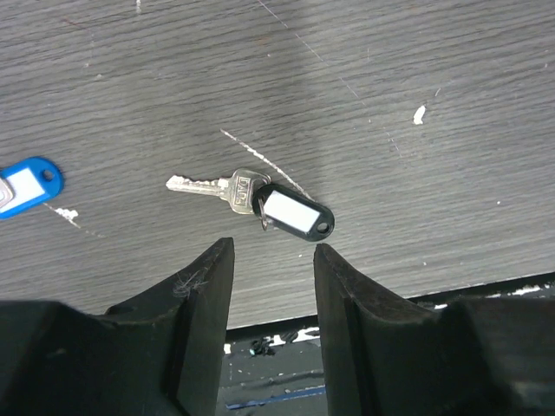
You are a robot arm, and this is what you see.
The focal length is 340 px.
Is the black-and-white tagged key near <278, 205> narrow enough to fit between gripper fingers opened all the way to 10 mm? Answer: no
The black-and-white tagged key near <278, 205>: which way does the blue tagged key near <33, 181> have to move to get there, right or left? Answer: right
